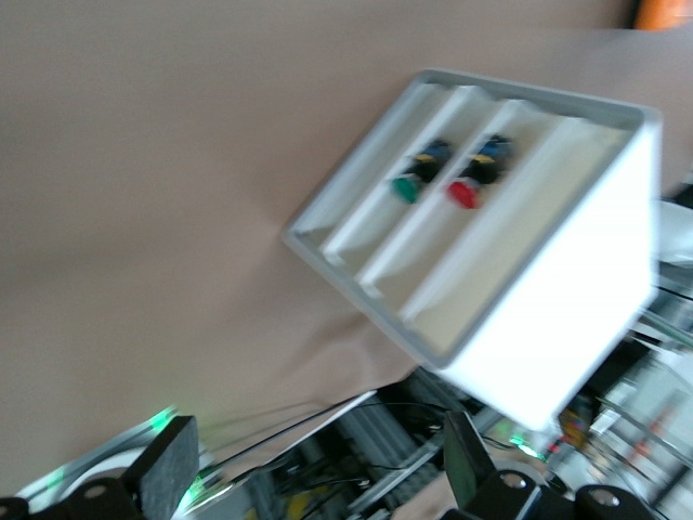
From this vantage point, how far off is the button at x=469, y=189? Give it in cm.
Somewhere near 41.8 cm.
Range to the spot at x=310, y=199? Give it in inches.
Somewhere near 21.3 in.
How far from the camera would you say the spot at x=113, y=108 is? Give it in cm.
Estimated at 37.6 cm.
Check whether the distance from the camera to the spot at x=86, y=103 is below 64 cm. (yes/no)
yes
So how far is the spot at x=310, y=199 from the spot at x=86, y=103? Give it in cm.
It comes to 25.9 cm.
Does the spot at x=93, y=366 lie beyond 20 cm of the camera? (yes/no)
yes
